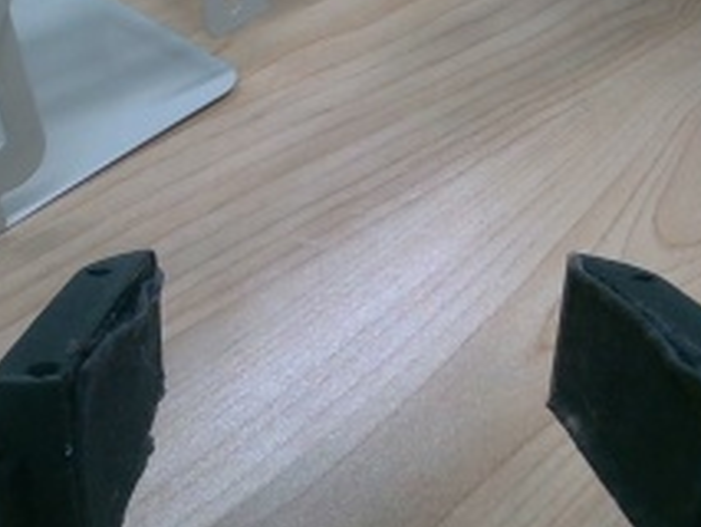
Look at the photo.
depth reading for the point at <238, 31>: 21.8 cm
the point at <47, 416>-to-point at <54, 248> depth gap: 8.9 cm
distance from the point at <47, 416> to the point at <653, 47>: 22.1 cm
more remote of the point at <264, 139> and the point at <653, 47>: the point at <653, 47>
